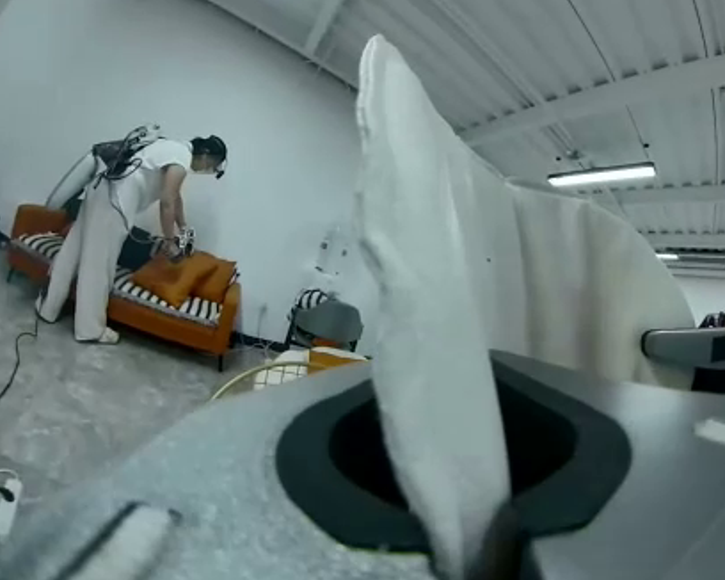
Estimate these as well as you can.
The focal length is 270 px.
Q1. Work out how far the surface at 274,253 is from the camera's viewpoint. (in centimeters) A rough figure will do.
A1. 252 cm or so.

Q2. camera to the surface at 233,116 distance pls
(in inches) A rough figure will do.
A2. The depth is 83 in.

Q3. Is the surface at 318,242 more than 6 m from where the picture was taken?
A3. no

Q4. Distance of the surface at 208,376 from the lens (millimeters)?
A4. Approximately 1843 mm.

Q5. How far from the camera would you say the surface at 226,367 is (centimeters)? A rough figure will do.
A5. 205 cm or so.

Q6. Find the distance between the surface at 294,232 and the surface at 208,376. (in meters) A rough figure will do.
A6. Best guess: 1.39 m.

